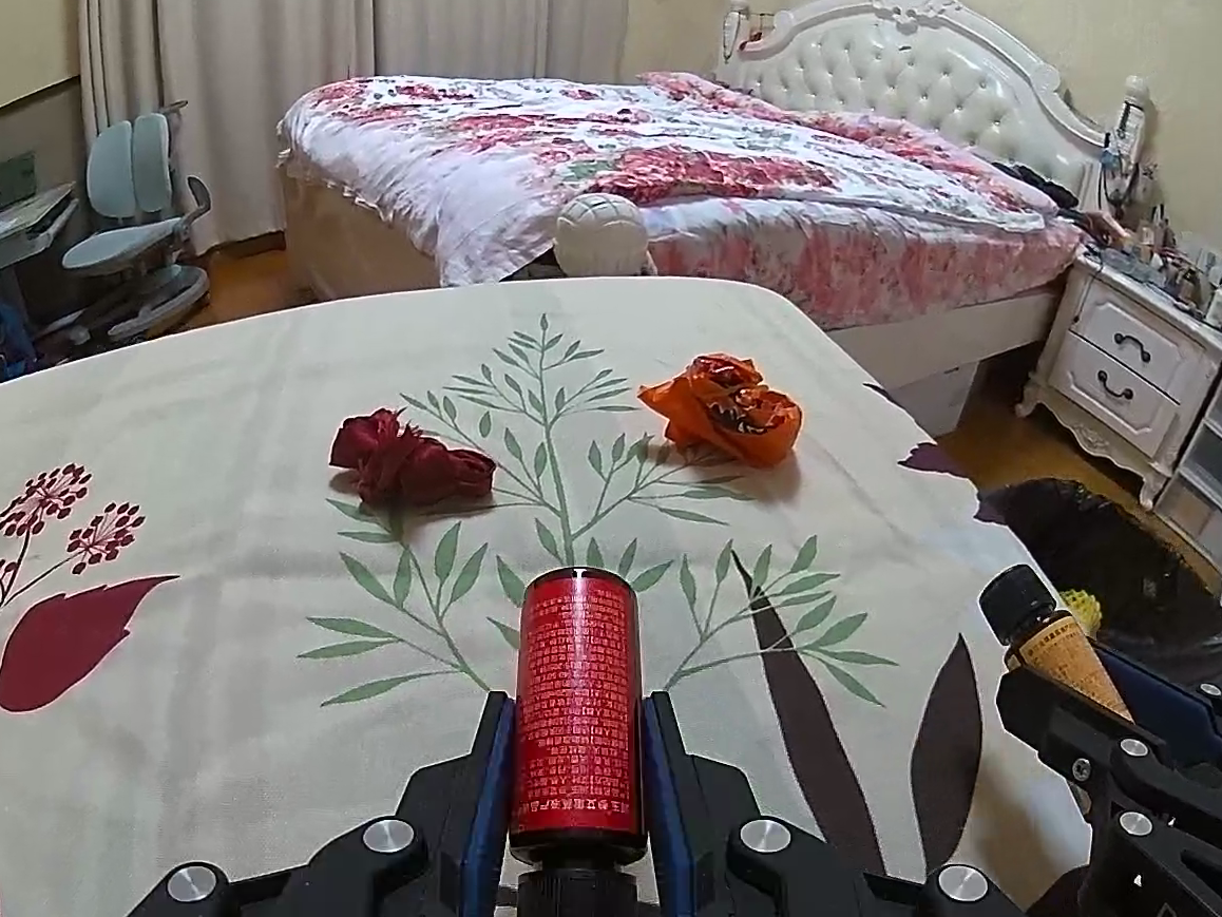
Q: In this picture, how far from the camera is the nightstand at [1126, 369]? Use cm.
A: About 126.0 cm
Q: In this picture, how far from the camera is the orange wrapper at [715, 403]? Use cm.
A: About 24.6 cm
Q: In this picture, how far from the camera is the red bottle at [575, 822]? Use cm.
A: About 9.2 cm
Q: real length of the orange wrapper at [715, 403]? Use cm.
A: About 6.3 cm
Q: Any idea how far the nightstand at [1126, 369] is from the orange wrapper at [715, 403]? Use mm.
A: About 1815 mm
